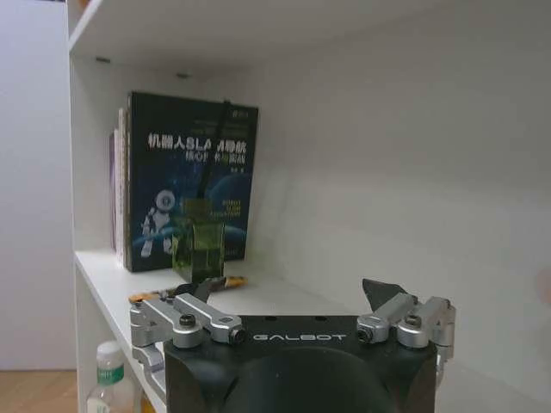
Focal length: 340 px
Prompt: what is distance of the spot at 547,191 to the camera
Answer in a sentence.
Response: The camera is separated from the spot at 547,191 by 24.7 centimetres.

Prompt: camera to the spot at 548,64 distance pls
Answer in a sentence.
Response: From the look of it, the spot at 548,64 is 24.3 centimetres from the camera.

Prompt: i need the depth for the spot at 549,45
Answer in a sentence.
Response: The range from the camera to the spot at 549,45 is 24.3 centimetres.

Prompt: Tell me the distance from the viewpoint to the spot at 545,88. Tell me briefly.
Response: The depth of the spot at 545,88 is 24.4 centimetres.

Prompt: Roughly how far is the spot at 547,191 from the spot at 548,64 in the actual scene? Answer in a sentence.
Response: In the real scene, the spot at 547,191 and the spot at 548,64 are separated by 9.3 centimetres, point to point.

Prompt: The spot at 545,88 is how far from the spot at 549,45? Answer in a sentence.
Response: From the spot at 549,45 to the spot at 545,88 it is 3.1 centimetres.

